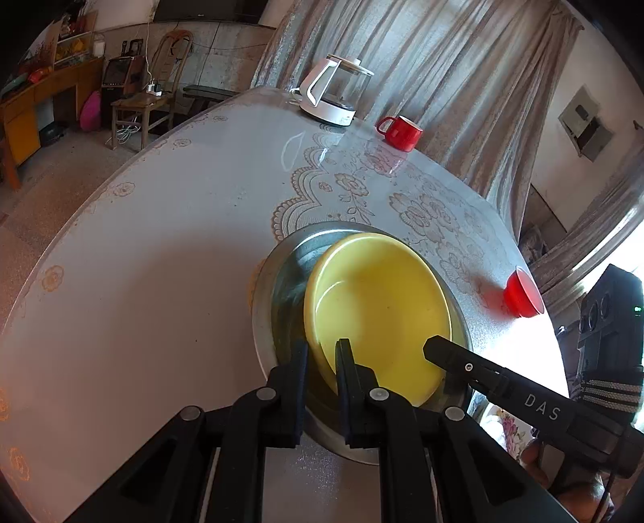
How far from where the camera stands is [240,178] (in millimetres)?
260

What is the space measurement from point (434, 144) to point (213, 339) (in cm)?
192.8

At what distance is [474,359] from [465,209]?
1.851ft

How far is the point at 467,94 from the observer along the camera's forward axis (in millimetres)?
1121

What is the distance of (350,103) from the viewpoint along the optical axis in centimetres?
46.7

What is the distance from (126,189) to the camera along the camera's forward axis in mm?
187

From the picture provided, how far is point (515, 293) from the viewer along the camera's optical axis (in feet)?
1.124

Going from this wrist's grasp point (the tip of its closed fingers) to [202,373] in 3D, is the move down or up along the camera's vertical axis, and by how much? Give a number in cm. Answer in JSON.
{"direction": "down", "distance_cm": 2.5}

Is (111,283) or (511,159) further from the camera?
(511,159)

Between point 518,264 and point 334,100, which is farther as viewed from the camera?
point 518,264

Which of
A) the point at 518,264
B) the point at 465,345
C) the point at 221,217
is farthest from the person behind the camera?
the point at 518,264

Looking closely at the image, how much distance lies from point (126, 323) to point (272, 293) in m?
0.111

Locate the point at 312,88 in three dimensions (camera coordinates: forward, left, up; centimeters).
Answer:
(41.8, 1.5, 42.0)

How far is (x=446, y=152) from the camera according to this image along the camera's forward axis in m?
1.455

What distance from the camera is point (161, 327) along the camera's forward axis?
0.142 metres

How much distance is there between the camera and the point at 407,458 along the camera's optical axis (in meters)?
0.049

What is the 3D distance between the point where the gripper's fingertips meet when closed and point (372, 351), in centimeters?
5.9

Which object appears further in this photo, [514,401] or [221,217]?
[221,217]

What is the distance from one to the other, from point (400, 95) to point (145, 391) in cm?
192.8

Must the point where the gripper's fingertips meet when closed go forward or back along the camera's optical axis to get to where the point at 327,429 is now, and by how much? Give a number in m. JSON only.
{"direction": "back", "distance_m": 0.032}

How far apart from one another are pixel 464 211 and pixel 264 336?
24.09 inches

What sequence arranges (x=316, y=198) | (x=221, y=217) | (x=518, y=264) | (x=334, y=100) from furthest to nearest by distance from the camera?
(x=518, y=264) > (x=334, y=100) > (x=316, y=198) > (x=221, y=217)

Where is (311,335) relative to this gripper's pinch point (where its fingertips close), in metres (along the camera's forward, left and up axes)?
(-0.011, 0.004, 0.008)

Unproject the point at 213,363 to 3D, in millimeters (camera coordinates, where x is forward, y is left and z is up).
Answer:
(146, 70, -54)

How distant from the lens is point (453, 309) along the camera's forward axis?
0.190 m

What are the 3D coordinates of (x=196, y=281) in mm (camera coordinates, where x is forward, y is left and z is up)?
(172, 94, 0)

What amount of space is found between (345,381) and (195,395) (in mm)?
102
